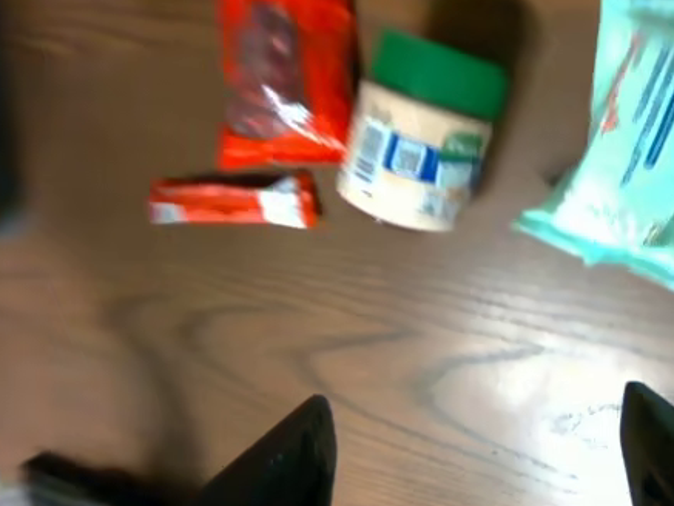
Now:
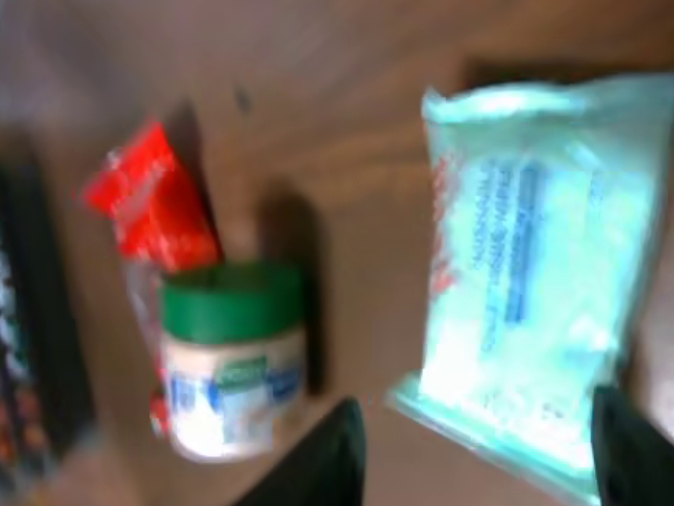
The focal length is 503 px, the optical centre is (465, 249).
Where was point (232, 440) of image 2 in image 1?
[430, 213]
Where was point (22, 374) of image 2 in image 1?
out of view
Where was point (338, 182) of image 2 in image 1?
out of view
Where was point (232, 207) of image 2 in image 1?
out of view
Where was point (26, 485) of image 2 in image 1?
out of view
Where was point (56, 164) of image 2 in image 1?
out of view
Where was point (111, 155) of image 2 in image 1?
out of view
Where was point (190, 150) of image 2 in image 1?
out of view
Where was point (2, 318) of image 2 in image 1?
out of view
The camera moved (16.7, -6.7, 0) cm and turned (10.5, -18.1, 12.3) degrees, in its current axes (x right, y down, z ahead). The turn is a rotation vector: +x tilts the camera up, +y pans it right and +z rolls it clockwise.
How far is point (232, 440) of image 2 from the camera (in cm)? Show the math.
Same point in image 1: (430, 213)
Lens distortion: small
Corrected for the turn = (430, 213) rotated by (-10.5, 18.1, -12.3) degrees = (594, 297)
Disparity in x = 594 − 232 = 362 px
Pixels from centre = 594 − 465 = 129 px
Depth = (focal length × move right − pixels from centre × move ahead) / disparity = (503 × 16.7 − 129 × 0) / 362 = (8400.1 − 0) / 362 = 8400.1 / 362 = 23.2 cm
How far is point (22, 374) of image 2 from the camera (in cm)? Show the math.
Same point in image 1: out of view, so can't triangulate
Depth by eye ≈ 48.0 cm
